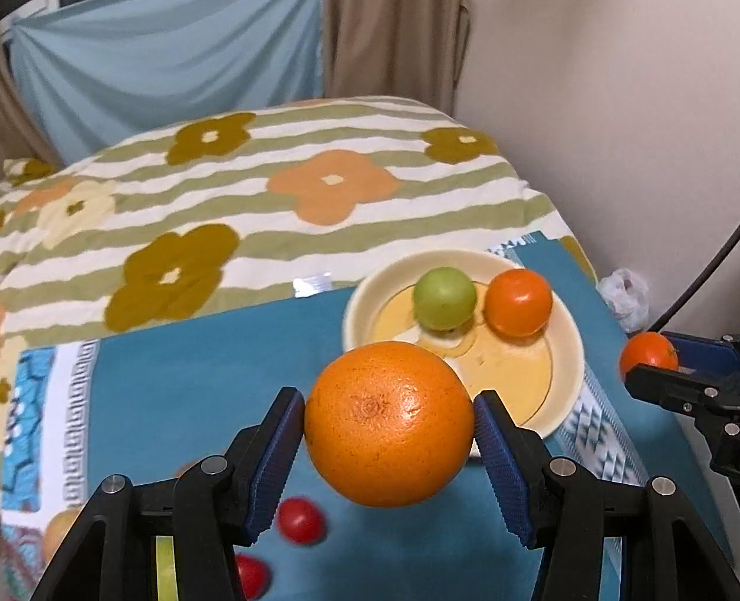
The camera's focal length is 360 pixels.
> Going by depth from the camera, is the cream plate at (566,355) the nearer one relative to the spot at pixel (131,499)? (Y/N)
N
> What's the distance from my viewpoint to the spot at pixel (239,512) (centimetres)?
Close to 6.3 centimetres.
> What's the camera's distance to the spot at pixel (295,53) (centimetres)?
That's 117.1 centimetres.
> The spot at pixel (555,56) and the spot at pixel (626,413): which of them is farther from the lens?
I'd go with the spot at pixel (555,56).
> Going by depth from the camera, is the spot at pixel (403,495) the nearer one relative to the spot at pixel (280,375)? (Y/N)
Y
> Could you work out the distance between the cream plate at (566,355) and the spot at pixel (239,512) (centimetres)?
28.8 centimetres or so.
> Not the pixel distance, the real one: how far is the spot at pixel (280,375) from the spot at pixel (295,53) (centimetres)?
Looks like 137.6 centimetres.
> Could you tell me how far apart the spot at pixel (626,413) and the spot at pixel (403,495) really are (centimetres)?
Roughly 27.8 centimetres in a straight line.
